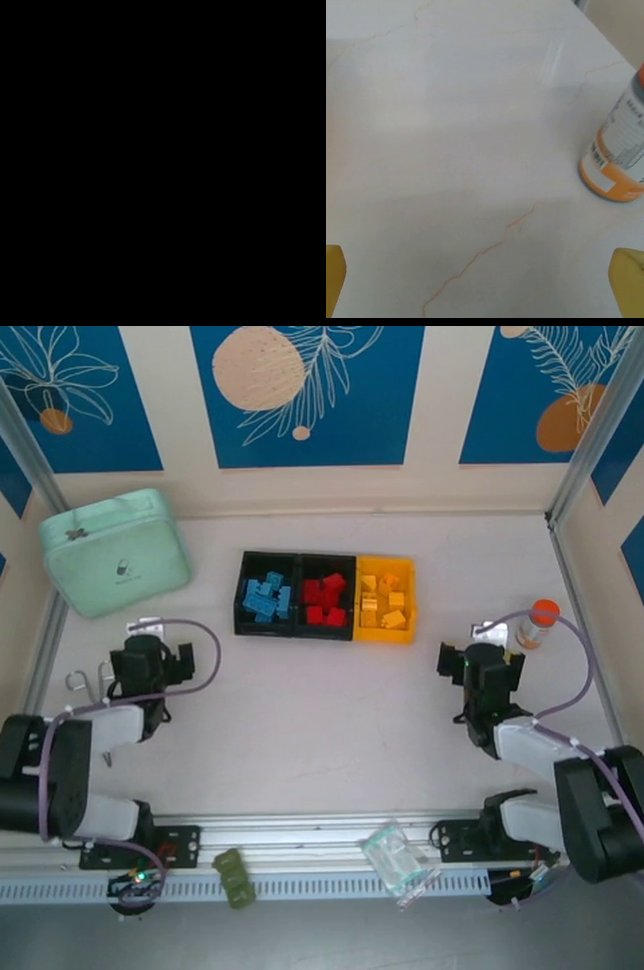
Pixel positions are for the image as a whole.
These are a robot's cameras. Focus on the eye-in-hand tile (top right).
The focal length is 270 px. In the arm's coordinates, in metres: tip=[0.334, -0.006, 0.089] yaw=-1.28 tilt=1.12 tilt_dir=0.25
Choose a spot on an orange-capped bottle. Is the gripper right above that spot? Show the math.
Orange-capped bottle: at (643, 133)
Where the gripper would land: (465, 304)
Error right in the image ≈ 0.099 m
Error up in the image ≈ 0.080 m
Image right, in the arm's axes = (cos(yaw), sin(yaw)) = (cos(-1.28), sin(-1.28)) = (0.287, -0.958)
Image up, in the arm's axes = (-sin(yaw), cos(yaw)) = (0.958, 0.287)
Move = error right * image right + error up * image up = 0.099 * (0.287, -0.958) + 0.080 * (0.958, 0.287) = (0.105, -0.072) m
Target = tip + move = (0.334, -0.006) + (0.105, -0.072) = (0.439, -0.078) m
Length of the move = sqrt(0.105^2 + (-0.072)^2) = 0.127 m
Lined up (within 0.02 m)? 0.127 >= 0.02, so no
